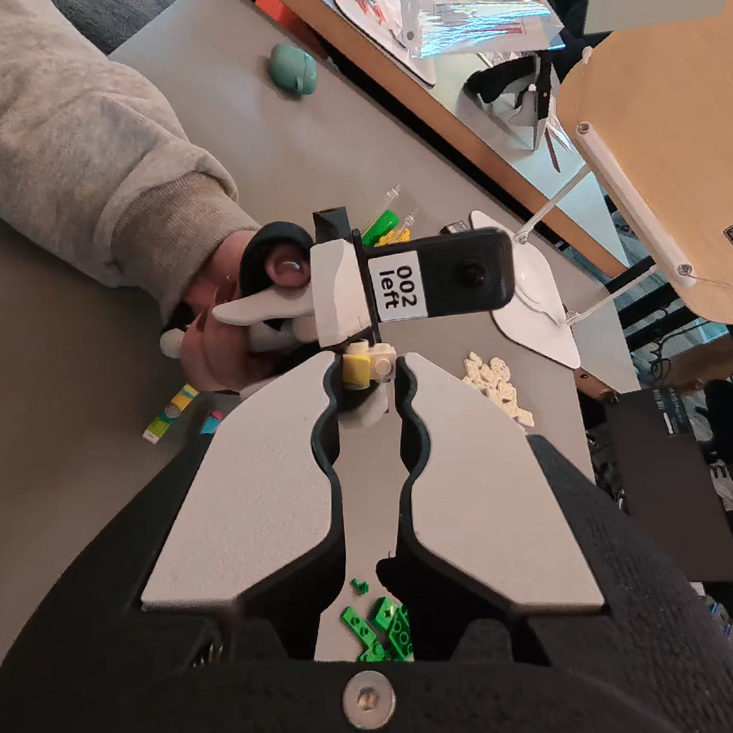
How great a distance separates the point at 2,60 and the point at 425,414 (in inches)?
10.87

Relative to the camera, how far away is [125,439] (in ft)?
0.790

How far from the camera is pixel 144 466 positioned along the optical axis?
23.9 cm

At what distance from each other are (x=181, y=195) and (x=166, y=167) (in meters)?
0.015

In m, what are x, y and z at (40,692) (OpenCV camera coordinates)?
(-0.039, 0.039, 0.052)

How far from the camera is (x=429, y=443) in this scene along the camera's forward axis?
0.091 meters

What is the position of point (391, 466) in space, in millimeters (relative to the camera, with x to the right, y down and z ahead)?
(19, 77, 334)

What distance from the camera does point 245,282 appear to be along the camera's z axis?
18.4cm

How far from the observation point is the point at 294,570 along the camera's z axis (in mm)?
66

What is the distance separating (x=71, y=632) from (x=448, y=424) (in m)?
0.072

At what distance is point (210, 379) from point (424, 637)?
0.197 meters

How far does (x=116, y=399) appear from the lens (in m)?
0.249

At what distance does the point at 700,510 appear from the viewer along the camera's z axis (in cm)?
49.7

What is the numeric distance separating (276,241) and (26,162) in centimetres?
15.3

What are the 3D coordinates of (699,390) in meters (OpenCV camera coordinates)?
(1.994, 0.163, 2.654)

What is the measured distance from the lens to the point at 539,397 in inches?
19.81

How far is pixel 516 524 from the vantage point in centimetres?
7.3
